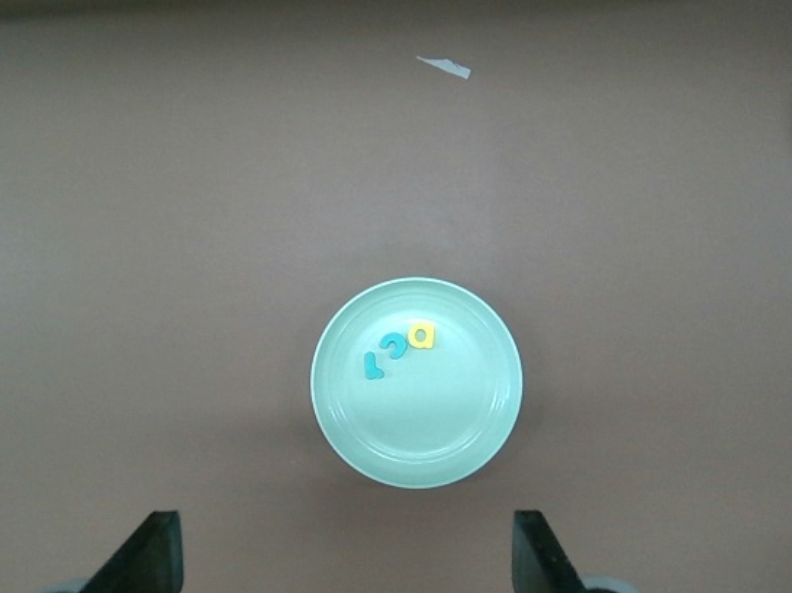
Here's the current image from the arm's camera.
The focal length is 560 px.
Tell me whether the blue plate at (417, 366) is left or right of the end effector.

right

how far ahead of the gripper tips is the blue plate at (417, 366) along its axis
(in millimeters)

379

